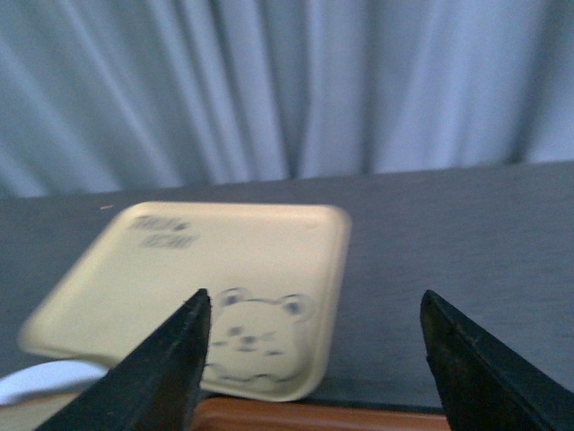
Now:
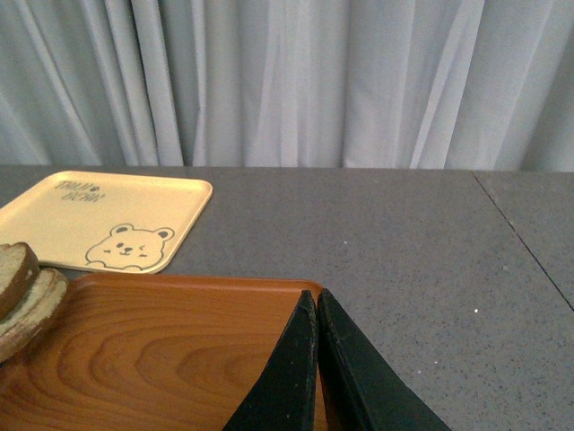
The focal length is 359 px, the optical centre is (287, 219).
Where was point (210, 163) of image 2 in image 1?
[323, 173]
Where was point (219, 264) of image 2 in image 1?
[400, 371]
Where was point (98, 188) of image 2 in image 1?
[186, 225]
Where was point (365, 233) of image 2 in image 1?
out of view
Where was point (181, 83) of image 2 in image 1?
[284, 67]
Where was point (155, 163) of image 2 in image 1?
[249, 178]
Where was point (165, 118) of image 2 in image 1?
[262, 119]
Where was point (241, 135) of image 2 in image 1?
[369, 131]
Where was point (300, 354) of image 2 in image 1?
on the gripper
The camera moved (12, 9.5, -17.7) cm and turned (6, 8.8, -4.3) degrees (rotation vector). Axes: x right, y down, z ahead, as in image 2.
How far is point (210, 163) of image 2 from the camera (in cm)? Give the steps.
In image 1: (323, 173)
Lens distortion: small
Without the rotation = (323, 173) rotated by (-6, -8.8, 4.3) degrees = (270, 212)
Parallax in x = 270 − 210 = 60 px
Pixels from centre = 270 − 287 = -17 px
Depth = (focal length × move right − pixels from centre × move ahead) / parallax = (359 × 12 − (-17) × (-17.7)) / 60 = (4308 − 300.9) / 60 = 4007.1 / 60 = 66.8 cm
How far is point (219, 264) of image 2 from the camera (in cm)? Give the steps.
In image 1: (400, 371)
Lens distortion: small
Without the rotation = (400, 371) rotated by (-6, -8.8, 4.3) degrees = (333, 418)
Parallax in y = 418 − 264 = 154 px
Pixels from centre = 418 − 219 = 199 px
Depth = (focal length × move down − pixels from centre × move ahead) / parallax = (359 × 9.5 − 199 × (-17.7)) / 154 = (3410.5 − (-3522.3)) / 154 = 6932.8 / 154 = 45.0 cm
